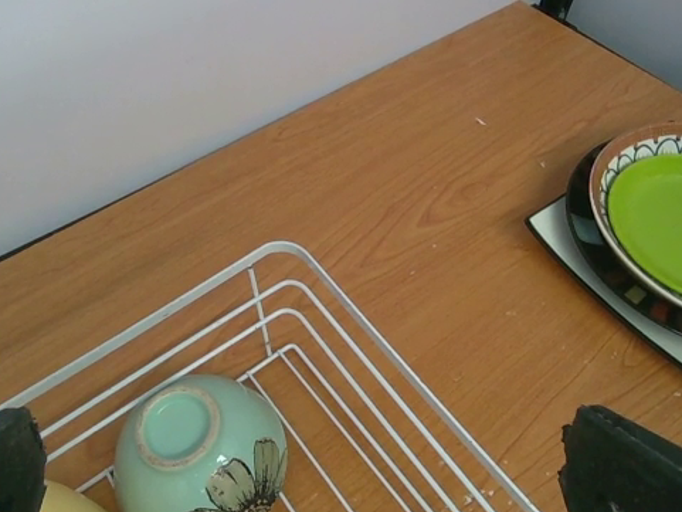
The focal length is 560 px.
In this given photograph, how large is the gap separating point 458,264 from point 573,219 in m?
0.099

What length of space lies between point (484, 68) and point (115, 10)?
0.415 meters

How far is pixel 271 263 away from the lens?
0.484 meters

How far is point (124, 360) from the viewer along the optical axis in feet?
1.397

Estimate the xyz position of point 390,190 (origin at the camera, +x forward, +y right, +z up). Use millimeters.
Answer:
(535, 47, 63)

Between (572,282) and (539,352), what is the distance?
7.6 centimetres

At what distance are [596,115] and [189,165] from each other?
0.430m

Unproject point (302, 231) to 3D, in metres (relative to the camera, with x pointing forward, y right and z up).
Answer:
(0.504, -0.035, 0.022)

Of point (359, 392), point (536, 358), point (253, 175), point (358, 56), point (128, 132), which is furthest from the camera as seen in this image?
point (358, 56)

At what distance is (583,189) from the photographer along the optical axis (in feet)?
1.580

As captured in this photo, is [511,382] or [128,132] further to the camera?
[128,132]

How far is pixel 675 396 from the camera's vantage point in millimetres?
437

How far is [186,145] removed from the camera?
1.754ft

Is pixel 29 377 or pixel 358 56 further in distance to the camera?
pixel 358 56

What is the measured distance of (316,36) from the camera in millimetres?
542

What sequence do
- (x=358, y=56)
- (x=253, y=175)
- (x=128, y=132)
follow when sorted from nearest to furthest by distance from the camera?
(x=128, y=132) → (x=253, y=175) → (x=358, y=56)

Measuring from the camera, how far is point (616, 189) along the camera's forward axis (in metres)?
0.491

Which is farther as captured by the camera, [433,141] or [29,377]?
[433,141]

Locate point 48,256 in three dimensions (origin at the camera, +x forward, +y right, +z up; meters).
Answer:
(0.475, -0.262, 0.000)

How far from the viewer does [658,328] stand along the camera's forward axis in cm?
44.4

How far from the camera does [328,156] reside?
557 millimetres

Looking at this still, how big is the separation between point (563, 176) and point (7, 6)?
1.617 feet

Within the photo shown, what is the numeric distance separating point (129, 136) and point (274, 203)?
0.145 metres
